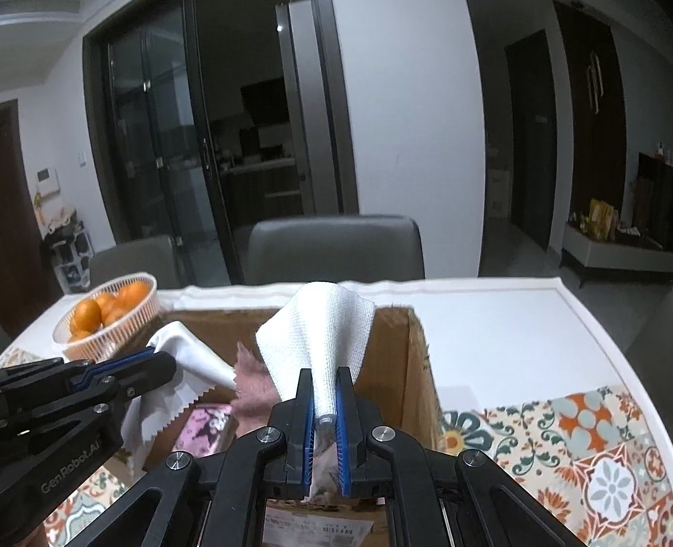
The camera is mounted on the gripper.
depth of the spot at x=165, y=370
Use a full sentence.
The camera sees the spot at x=165, y=370 at a depth of 0.135 metres.

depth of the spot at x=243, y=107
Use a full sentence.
The camera sees the spot at x=243, y=107 at a depth of 2.996 metres.

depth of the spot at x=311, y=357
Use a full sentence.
The camera sees the spot at x=311, y=357 at a depth of 0.129 metres.

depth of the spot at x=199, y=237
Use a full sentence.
The camera sees the spot at x=199, y=237 at a depth of 1.618 metres.

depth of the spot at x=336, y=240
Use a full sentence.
The camera sees the spot at x=336, y=240 at a depth of 0.584 metres.

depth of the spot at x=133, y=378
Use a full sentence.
The camera sees the spot at x=133, y=378 at a depth of 0.114 metres.

